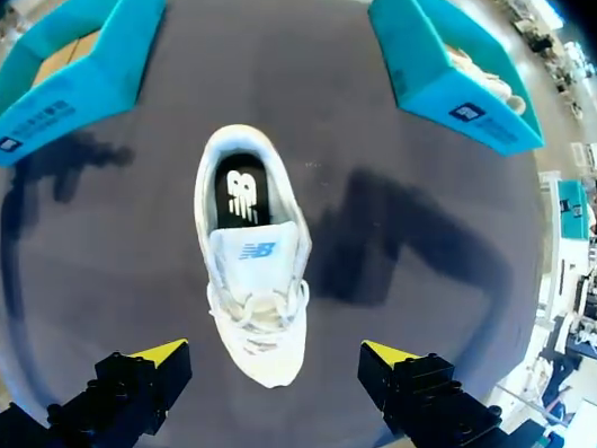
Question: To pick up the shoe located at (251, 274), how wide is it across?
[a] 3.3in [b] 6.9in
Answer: [a] 3.3in

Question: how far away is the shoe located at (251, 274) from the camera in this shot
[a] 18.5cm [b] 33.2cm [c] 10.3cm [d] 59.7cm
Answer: [a] 18.5cm

